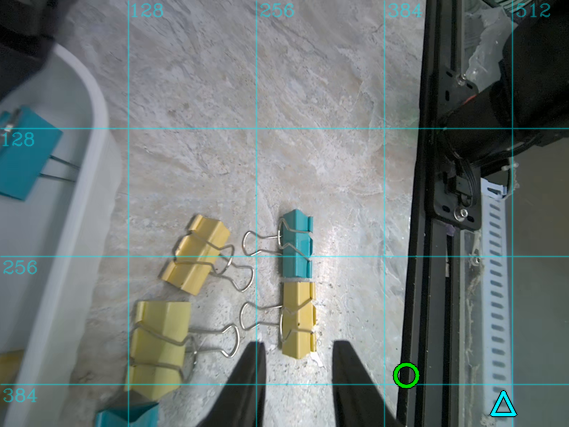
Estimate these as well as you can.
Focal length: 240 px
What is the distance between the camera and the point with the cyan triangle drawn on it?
Maybe 219 millimeters.
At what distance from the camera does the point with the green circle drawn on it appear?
The camera is 208 millimeters from the point with the green circle drawn on it.
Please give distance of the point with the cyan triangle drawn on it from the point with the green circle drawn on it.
I'd say 112 millimeters.
